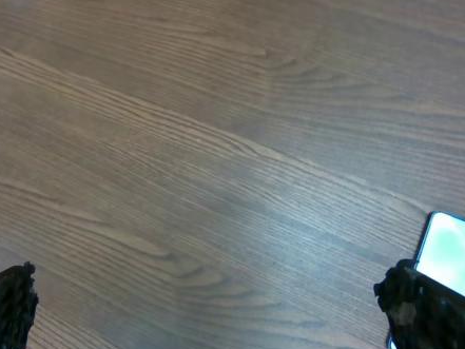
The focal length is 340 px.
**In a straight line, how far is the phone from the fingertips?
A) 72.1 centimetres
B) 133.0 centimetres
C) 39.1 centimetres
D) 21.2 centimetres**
C)

